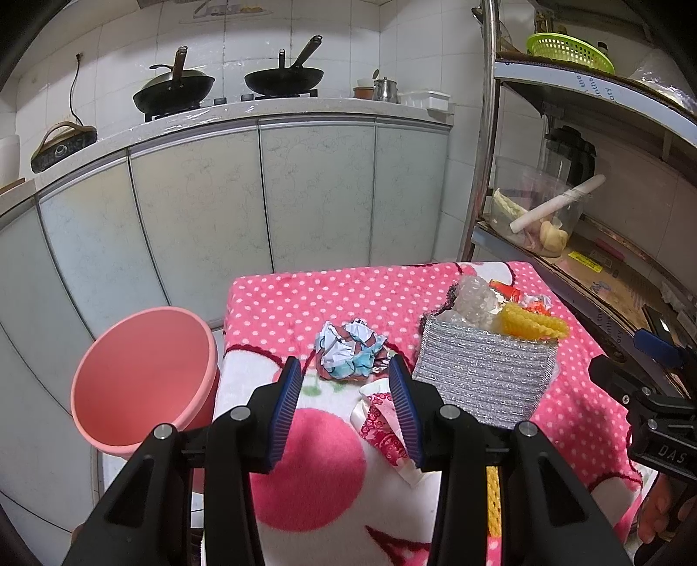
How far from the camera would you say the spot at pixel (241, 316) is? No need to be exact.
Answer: Roughly 0.31 meters.
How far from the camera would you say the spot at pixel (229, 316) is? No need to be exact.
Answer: Roughly 0.31 meters.
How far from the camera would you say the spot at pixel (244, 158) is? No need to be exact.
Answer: Roughly 0.66 meters.
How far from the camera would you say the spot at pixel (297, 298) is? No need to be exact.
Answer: Roughly 0.35 meters.
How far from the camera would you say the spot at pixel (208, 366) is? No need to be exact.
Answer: Roughly 0.24 meters.
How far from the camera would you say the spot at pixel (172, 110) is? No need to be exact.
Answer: Roughly 0.62 meters.
